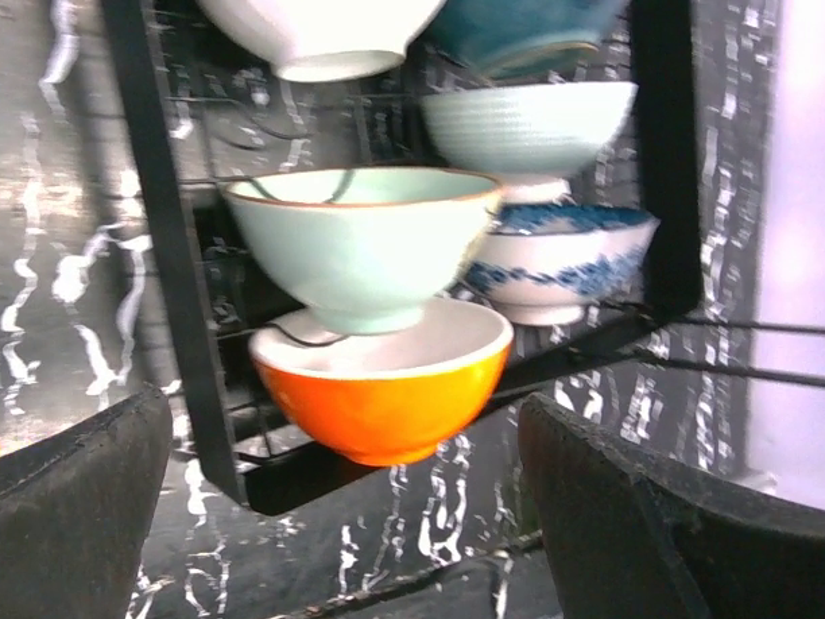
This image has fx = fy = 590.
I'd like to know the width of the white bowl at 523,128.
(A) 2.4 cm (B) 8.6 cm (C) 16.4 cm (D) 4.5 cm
D
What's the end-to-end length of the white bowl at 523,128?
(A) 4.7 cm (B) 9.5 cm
B
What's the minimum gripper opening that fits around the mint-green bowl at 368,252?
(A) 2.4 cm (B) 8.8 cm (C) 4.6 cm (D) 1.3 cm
B
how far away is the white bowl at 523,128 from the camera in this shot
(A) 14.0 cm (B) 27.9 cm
B
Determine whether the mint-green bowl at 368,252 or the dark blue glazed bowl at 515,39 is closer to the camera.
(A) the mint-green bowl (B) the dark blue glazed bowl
A
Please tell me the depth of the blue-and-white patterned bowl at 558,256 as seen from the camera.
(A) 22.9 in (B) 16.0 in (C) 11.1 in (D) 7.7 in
C
